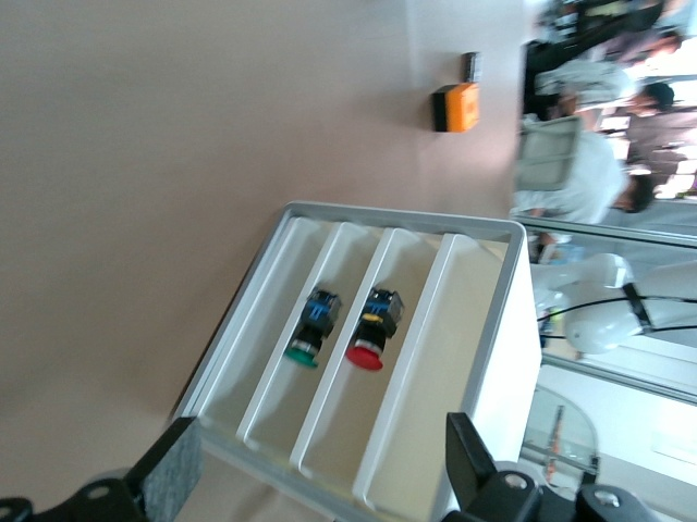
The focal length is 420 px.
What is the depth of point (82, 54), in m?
0.31
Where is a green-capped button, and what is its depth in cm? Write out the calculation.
Pixel: (312, 330)
Endpoints: (299, 361), (329, 293)
Apparent size = √((329 - 299)² + (361 - 293)²) = 74 px
Actual size ≈ 7.6 cm
Distance = focal length × actual size / apparent size = 420 × 7.6 / 74 = 43.1 cm
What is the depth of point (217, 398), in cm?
44.7
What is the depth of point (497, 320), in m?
0.35
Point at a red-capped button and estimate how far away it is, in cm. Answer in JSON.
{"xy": [374, 325], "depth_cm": 41.3}
